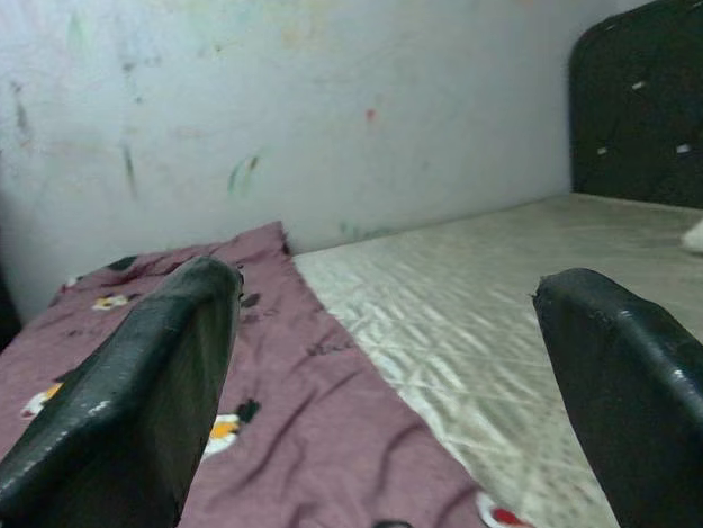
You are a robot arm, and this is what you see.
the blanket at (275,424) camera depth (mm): 596
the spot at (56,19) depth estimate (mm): 1200
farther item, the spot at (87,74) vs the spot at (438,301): spot at (87,74)
